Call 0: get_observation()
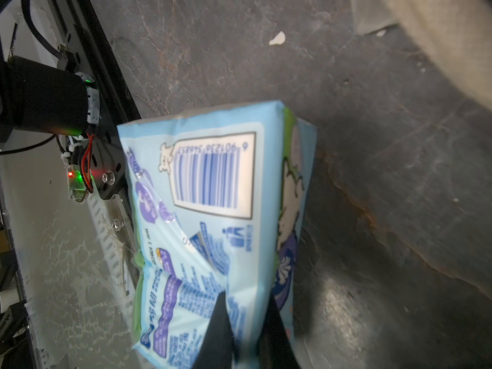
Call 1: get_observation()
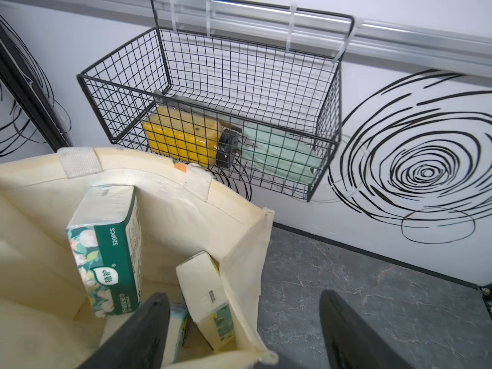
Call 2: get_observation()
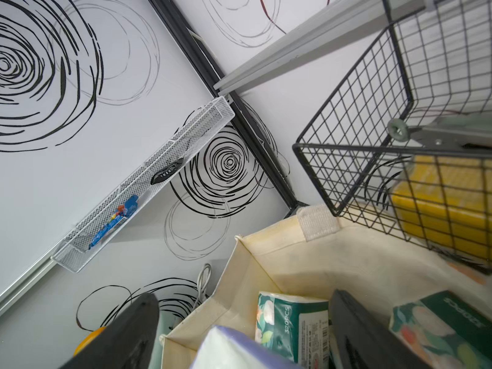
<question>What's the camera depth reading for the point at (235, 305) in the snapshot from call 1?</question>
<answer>6.5 in</answer>
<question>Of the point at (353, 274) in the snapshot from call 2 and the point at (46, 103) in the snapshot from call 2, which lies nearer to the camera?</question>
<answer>the point at (353, 274) in the snapshot from call 2</answer>
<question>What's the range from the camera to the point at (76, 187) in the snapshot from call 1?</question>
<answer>10.4 in</answer>
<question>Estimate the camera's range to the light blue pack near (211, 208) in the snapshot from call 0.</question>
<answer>2.8 in</answer>
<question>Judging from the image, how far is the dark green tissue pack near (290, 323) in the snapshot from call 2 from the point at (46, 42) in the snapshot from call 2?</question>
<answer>24.2 in</answer>
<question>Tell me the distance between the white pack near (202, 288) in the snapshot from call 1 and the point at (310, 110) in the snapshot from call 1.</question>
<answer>12.0 in</answer>
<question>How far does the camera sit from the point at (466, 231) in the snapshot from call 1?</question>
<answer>16.8 in</answer>
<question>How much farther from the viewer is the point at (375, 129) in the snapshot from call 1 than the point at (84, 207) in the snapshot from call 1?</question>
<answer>4.3 in</answer>
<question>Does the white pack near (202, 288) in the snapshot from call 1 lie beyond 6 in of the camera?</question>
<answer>yes</answer>
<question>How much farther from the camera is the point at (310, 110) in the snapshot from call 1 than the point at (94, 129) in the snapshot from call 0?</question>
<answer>4.0 in</answer>
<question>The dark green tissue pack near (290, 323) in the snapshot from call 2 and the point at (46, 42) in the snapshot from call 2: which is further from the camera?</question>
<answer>the point at (46, 42) in the snapshot from call 2</answer>
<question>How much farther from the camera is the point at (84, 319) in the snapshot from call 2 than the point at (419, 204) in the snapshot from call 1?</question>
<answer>3.4 in</answer>
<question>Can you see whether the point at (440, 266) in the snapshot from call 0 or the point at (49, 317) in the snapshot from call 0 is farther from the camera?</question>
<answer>the point at (49, 317) in the snapshot from call 0</answer>
